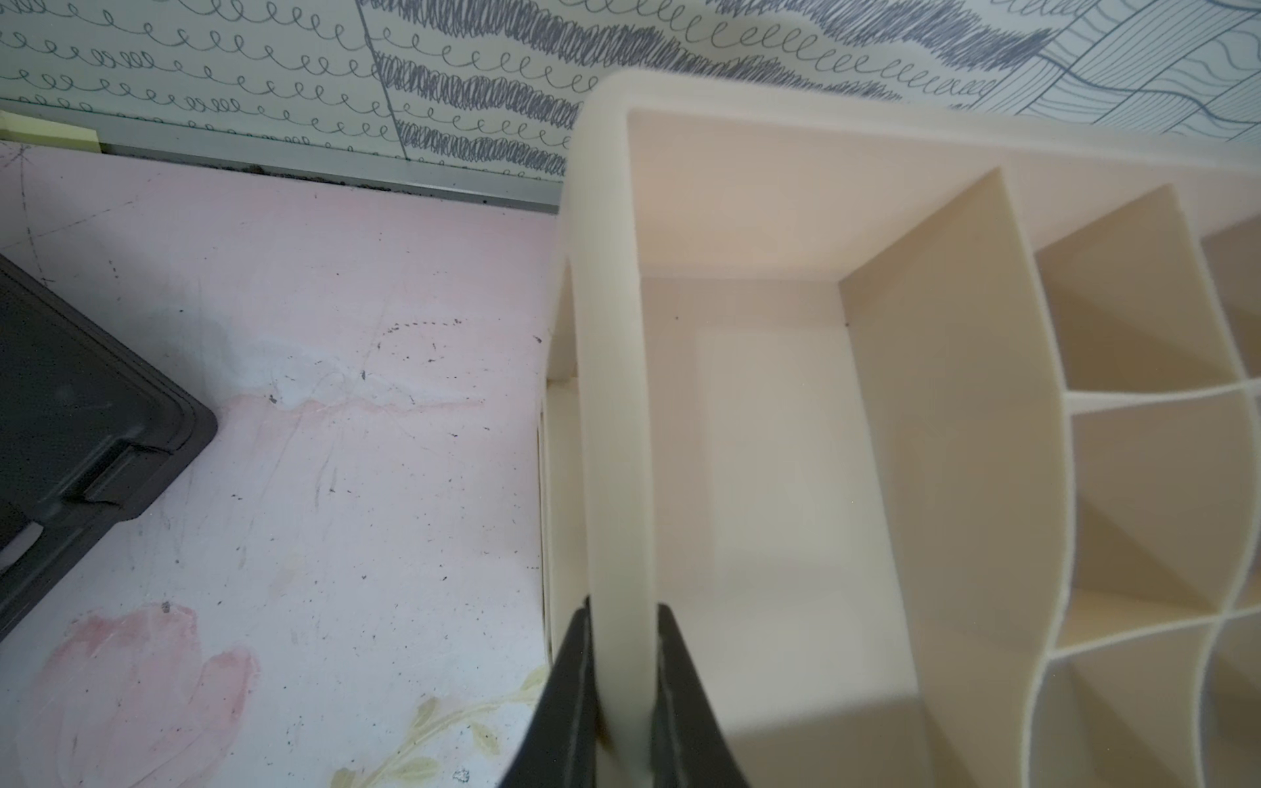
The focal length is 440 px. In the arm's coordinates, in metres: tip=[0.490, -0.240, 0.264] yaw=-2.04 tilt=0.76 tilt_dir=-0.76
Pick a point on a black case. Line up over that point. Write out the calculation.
Black case: at (102, 431)
Going straight down, the gripper lands at: (622, 633)
Error right in the image: about -0.223 m
Error up in the image: about 0.060 m
Image right, in the arm's axes = (cos(yaw), sin(yaw)) = (cos(-2.04), sin(-2.04)) = (-0.452, -0.892)
Image up, in the arm's axes = (-sin(yaw), cos(yaw)) = (0.892, -0.452)
Move = error right * image right + error up * image up = -0.223 * (-0.452, -0.892) + 0.060 * (0.892, -0.452) = (0.154, 0.172) m
New position = tip + move = (0.490, -0.240) + (0.154, 0.172) = (0.644, -0.068) m
Distance to move = sqrt(0.154^2 + 0.172^2) = 0.231 m
Lined up already (within 0.02 m)? 0.231 >= 0.02, so no
